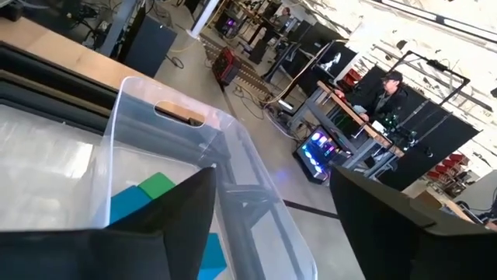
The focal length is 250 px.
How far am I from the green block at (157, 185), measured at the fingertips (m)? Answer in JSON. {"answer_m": 0.133}
